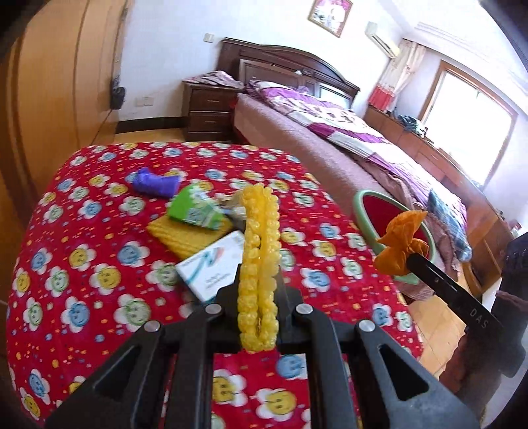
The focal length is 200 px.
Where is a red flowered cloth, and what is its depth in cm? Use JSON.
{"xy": [92, 276], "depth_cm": 16.2}
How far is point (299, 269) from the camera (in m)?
0.256
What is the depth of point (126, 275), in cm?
18.0
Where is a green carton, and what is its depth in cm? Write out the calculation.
Position in the image: (191, 206)
Edges: (173, 198), (222, 213)
Span in pixels = √((222 − 173)² + (213 − 198)²) = 51 px
Actual span ≈ 6.4 cm
Distance = focal length × actual span / span in pixels = 200 × 6.4 / 51 = 25.1 cm
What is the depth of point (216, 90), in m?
1.400
